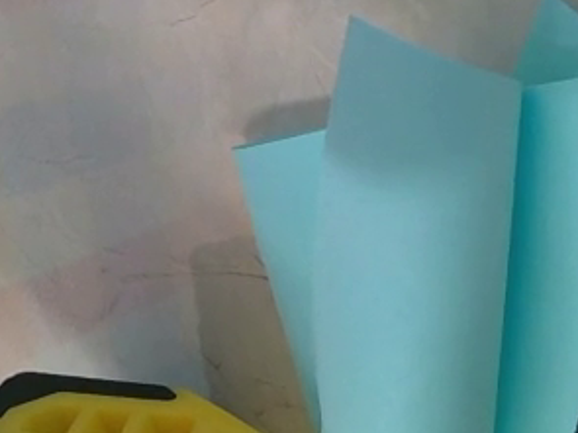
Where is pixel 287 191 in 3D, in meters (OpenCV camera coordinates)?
(-0.001, -0.005, 0.138)

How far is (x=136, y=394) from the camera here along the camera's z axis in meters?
0.17

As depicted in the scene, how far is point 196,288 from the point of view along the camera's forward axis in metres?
0.18

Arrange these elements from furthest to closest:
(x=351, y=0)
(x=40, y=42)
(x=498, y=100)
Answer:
(x=40, y=42) → (x=351, y=0) → (x=498, y=100)

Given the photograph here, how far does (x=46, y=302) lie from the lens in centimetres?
25.5

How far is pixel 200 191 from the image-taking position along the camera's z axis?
0.16 m

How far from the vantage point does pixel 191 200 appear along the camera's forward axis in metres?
0.17

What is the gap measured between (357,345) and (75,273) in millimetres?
141

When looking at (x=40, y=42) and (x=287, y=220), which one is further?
(x=40, y=42)

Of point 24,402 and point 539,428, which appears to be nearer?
point 539,428

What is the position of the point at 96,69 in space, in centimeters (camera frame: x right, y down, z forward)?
(-4.6, -3.5, 17.9)

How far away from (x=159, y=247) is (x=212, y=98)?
0.05 m

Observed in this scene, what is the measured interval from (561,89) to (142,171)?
11.0 centimetres

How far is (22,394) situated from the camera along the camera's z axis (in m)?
0.17

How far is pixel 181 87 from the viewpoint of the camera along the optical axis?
0.16m

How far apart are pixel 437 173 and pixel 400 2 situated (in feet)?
0.10

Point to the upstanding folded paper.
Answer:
(475, 328)

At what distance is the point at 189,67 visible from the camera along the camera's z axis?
0.497 ft
